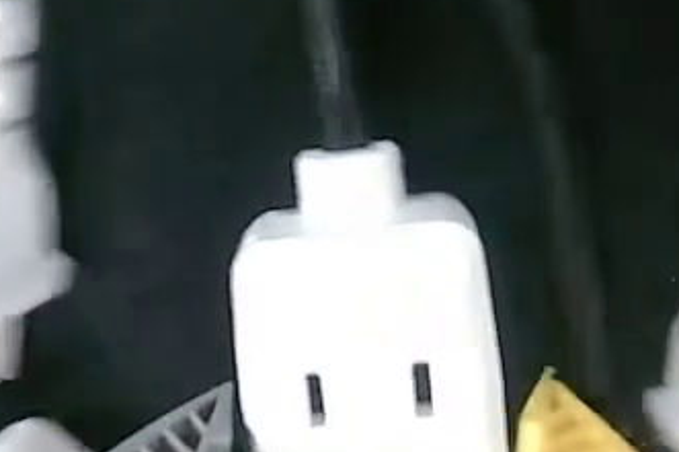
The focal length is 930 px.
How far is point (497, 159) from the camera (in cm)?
11.4
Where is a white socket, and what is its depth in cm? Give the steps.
Position in the image: (368, 335)
Opposite edges: (239, 394), (500, 373)
Span in the image = √((500 − 239)² + (394 − 373)²) = 262 px
Real span ≈ 3.2 cm
Depth = focal length × real span ÷ span in the image = 930 × 3.2 ÷ 262 = 11.4 cm
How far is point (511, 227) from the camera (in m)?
0.12
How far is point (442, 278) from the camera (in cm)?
10.9
